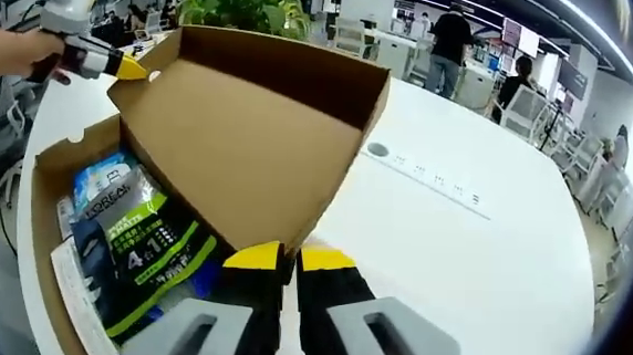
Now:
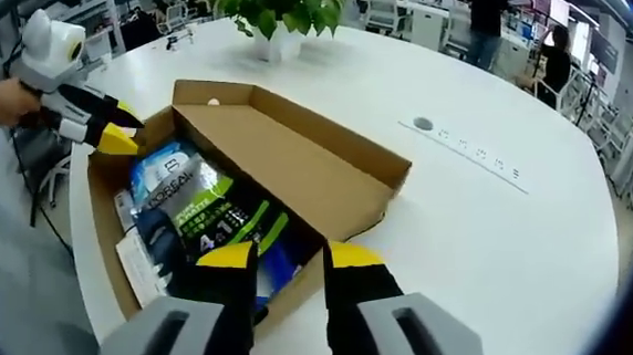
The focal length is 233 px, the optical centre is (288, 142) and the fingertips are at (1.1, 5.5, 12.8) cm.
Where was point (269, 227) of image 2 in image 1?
[197, 249]
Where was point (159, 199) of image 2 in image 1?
[97, 210]
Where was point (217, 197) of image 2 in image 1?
[151, 213]
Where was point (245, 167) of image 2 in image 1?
[177, 185]
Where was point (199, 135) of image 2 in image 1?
[140, 147]
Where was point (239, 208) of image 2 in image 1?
[169, 227]
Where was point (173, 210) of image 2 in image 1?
[107, 223]
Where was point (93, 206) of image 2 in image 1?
[33, 210]
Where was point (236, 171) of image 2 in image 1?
[168, 189]
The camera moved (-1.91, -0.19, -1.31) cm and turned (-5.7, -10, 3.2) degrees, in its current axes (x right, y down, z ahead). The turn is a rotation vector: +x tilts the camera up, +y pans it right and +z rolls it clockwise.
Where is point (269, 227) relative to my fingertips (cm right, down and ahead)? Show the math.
In image 1: (197, 249)
Lens distortion: too large to triangulate
Estimated depth ≈ 17.1 cm
Right of the camera ≈ -1.5 cm
Down from the camera ≈ 6.6 cm
From the fingertips = (right, down, depth) − fingertips = (-1.5, 6.6, 17.1) − (1.1, 5.5, 12.8) = (-2.6, 1.1, 4.3) cm
Between the fingers? no
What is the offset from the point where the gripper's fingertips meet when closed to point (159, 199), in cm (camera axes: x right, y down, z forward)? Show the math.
In image 1: (97, 210)
Lens distortion: too large to triangulate
Estimated depth ≈ 22.7 cm
Right of the camera ≈ -14.4 cm
Down from the camera ≈ 6.4 cm
From the fingertips = (right, down, depth) − fingertips = (-14.4, 6.4, 22.7) − (1.1, 5.5, 12.8) = (-15.5, 0.9, 9.9) cm
Between the fingers? no
